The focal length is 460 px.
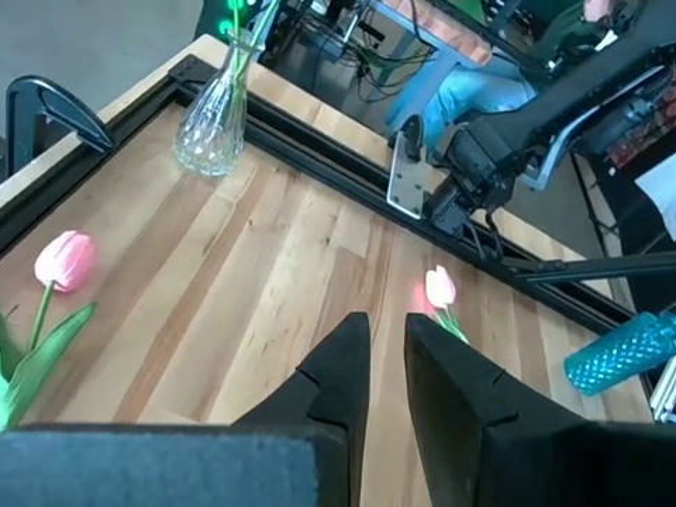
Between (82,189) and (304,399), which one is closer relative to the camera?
(304,399)

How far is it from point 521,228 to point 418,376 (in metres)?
0.723

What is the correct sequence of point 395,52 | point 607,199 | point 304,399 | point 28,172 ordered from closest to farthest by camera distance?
1. point 304,399
2. point 28,172
3. point 395,52
4. point 607,199

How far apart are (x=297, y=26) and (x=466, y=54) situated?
1.289 meters

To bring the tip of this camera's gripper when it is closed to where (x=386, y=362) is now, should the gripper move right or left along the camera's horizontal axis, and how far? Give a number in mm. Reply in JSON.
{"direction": "right", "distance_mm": 35}

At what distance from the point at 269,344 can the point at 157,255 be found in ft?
0.409

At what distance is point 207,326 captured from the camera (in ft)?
1.249

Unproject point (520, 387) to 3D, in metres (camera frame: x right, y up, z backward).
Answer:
(0.027, -0.020, -0.068)

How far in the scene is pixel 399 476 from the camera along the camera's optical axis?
0.374m

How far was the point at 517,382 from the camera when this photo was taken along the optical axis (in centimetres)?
6.8

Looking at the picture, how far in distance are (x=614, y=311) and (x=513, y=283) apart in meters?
0.194

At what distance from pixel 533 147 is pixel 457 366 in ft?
1.645

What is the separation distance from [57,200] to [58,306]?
10.0 cm

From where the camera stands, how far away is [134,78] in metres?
1.940

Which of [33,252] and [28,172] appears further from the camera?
[28,172]

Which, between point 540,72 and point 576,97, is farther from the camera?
point 540,72

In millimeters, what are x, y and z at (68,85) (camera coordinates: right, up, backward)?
(-1019, 637, -1743)

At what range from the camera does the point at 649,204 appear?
2727 millimetres

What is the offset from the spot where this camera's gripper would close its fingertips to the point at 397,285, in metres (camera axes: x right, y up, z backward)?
(0.056, -0.016, -0.413)

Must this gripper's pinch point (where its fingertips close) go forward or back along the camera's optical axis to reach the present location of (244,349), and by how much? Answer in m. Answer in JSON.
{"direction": "forward", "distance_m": 0.273}

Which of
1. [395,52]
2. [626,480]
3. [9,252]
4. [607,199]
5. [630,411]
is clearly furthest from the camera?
[607,199]

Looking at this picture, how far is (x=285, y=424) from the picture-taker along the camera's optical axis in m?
0.057

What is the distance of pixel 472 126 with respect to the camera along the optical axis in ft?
1.709

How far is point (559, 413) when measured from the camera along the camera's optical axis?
6.0 cm

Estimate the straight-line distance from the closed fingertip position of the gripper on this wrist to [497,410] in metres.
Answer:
0.049

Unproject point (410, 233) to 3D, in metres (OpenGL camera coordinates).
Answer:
(0.095, 0.027, -0.595)

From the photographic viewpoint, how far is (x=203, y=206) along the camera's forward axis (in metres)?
0.460
